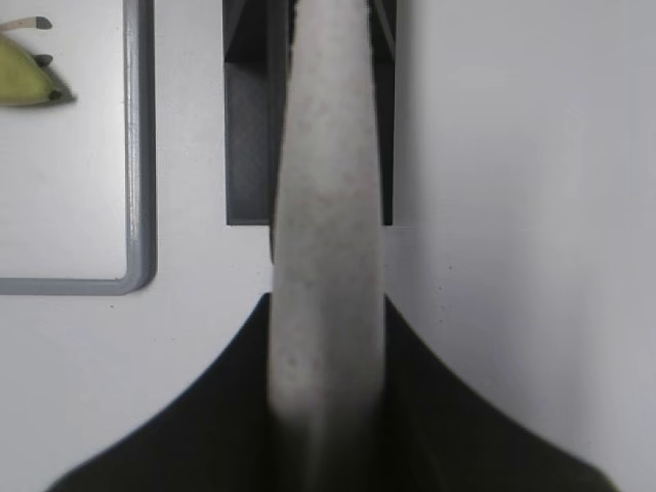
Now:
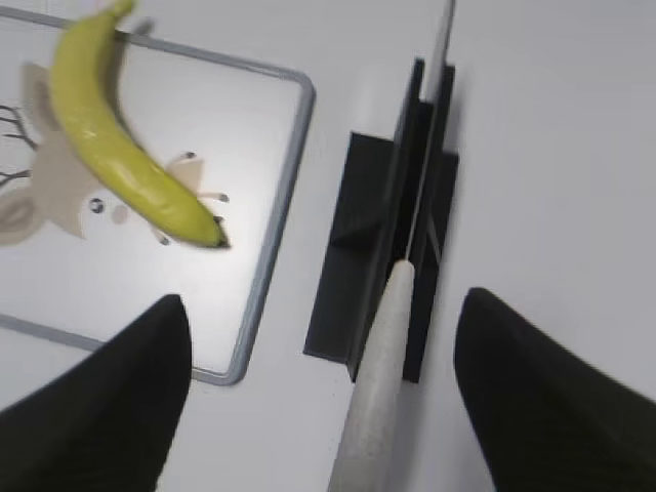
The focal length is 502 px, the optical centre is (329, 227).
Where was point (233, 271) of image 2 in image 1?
[90, 134]
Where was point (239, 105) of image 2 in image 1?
out of view
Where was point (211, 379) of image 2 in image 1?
[108, 290]
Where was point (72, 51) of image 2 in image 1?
out of view
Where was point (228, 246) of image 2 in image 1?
[70, 99]
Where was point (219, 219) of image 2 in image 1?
[45, 60]
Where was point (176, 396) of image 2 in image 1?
on the gripper
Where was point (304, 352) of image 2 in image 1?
[229, 223]
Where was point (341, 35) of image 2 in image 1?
out of view
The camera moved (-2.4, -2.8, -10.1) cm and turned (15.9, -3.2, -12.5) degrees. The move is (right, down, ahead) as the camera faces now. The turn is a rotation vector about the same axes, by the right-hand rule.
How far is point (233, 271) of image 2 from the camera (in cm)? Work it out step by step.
Match in image 1: (90, 134)
Lens distortion: small
Corrected for the turn = (90, 134) rotated by (-15.9, 3.2, 12.5) degrees = (138, 230)
Disparity in x = 138 - 233 = -95 px
Pixels from centre = 138 - 329 = -191 px
Depth = (focal length * move right - pixels from centre * move ahead) / disparity = (502 * (-2.4) - (-191) * (-10.1)) / (-95) = (-1204.8 - 1929.1) / (-95) = -3133.9 / (-95) = 33.0 cm
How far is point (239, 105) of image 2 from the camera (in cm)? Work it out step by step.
Match in image 1: out of view, so can't triangulate
Depth by eye ~ 35.4 cm
